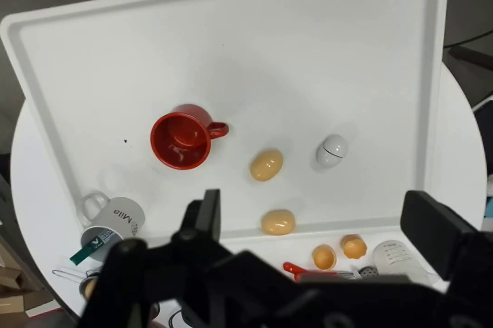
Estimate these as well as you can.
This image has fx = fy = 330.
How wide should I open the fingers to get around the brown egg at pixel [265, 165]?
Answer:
The estimated width of the brown egg at pixel [265, 165] is 4.5 centimeters.
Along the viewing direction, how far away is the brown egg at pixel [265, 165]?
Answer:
The depth of the brown egg at pixel [265, 165] is 55.8 centimeters.
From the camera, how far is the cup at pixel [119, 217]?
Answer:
The cup at pixel [119, 217] lies at roughly 60.0 centimeters from the camera.
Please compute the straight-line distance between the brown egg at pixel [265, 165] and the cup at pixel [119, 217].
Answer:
The estimated distance from the cup at pixel [119, 217] to the brown egg at pixel [265, 165] is 27.9 centimeters.
